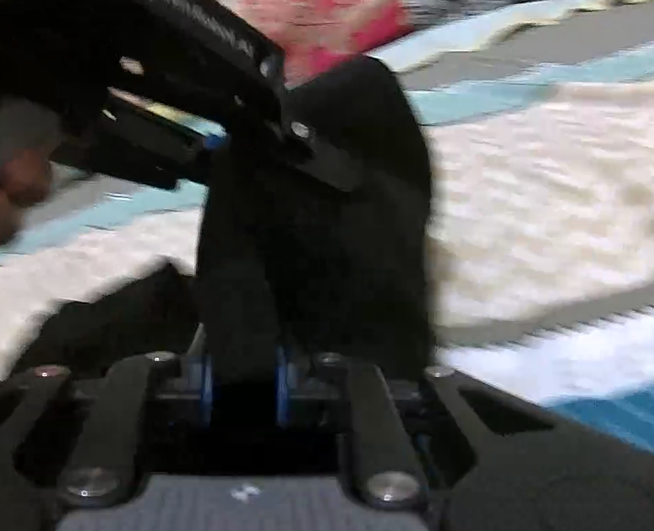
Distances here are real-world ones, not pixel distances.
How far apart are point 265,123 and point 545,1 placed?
70.4 centimetres

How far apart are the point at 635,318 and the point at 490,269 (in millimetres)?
104

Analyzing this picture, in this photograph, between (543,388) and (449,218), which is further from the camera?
(449,218)

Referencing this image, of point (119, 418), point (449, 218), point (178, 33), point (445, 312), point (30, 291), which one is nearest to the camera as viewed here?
point (119, 418)

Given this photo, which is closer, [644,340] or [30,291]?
[644,340]

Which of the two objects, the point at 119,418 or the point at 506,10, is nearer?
the point at 119,418

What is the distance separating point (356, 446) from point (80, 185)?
35.82 inches

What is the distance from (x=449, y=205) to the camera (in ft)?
1.250

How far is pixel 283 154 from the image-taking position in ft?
0.577

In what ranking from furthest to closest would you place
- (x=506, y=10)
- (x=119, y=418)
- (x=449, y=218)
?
1. (x=506, y=10)
2. (x=449, y=218)
3. (x=119, y=418)

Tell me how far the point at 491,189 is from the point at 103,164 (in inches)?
11.25

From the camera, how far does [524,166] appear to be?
384 millimetres

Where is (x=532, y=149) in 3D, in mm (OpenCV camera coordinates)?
(176, -93, 398)

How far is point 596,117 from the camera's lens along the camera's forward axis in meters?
0.392

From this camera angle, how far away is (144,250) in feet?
1.766

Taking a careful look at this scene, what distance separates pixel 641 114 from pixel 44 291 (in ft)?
2.151

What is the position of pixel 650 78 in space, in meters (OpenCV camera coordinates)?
(0.328, -0.169, 0.402)

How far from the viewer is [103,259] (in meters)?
0.555

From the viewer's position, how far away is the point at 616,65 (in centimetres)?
44.9

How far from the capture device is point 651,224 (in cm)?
27.4

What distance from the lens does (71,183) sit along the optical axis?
2.745 ft

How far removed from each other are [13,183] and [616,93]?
18.60 inches

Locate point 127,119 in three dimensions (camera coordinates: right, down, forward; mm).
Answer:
(-83, -61, 195)
